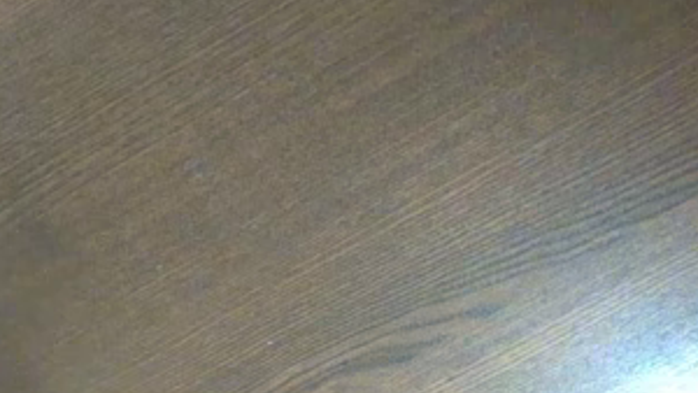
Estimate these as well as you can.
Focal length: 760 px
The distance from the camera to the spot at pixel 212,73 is 0.409 meters.
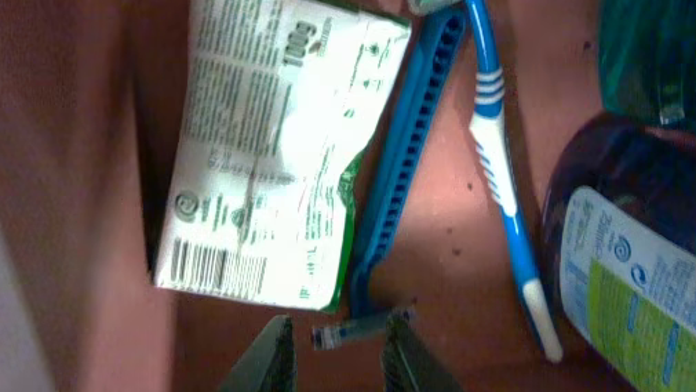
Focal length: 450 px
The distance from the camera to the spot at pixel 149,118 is 0.136 meters.
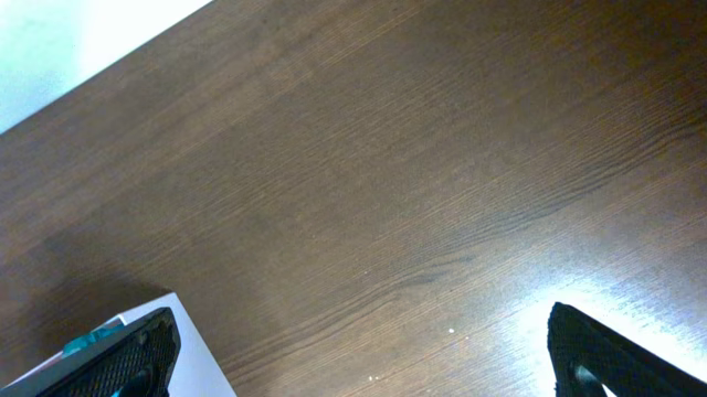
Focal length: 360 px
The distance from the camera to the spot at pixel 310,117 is 0.420 meters.
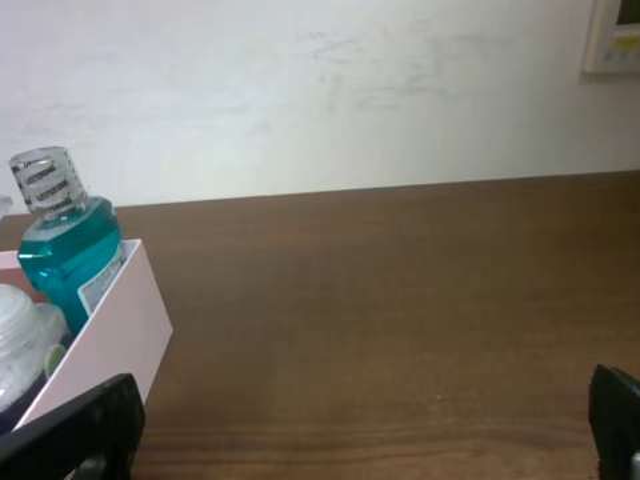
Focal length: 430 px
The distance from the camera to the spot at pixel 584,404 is 0.084 meters.
